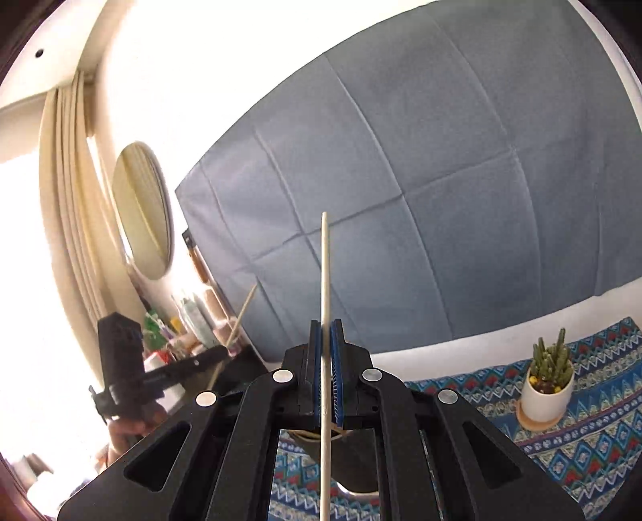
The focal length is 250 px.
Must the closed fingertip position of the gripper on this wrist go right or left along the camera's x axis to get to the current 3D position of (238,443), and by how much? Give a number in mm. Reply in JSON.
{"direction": "left", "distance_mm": 23}

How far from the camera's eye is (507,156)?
268 millimetres

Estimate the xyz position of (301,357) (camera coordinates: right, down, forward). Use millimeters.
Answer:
(-8, 37, 96)

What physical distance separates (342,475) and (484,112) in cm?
52.6

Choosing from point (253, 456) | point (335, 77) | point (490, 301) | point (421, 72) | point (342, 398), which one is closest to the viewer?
point (253, 456)

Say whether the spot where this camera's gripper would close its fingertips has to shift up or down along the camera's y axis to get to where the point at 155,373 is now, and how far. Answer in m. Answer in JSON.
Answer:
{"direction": "down", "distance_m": 0.066}

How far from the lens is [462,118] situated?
28.1 cm

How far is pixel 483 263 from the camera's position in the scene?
351mm

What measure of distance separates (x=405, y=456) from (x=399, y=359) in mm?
504

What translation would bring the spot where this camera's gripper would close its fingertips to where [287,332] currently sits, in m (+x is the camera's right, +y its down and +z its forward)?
(-0.087, 0.135, 0.506)

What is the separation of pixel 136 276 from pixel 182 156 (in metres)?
0.812

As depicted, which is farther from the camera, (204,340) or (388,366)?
(204,340)

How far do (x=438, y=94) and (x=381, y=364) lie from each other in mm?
552

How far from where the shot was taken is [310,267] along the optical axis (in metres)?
0.517

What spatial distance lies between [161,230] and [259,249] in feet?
1.525

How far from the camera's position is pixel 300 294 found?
0.559 metres

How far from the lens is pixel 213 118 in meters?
0.481

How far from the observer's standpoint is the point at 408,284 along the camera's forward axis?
0.430 meters

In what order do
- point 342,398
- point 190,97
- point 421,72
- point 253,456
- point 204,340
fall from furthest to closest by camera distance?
point 204,340, point 190,97, point 421,72, point 342,398, point 253,456

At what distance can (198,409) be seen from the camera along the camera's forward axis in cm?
6.0

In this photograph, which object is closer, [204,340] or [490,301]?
[490,301]

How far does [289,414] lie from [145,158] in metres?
0.931

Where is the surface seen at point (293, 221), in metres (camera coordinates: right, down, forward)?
(-0.054, -0.092, 0.492)

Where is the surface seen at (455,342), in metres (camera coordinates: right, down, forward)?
(0.273, 0.153, 0.428)

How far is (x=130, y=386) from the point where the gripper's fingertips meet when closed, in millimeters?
210

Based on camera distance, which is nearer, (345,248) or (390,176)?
(390,176)

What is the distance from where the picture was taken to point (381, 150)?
1.191ft
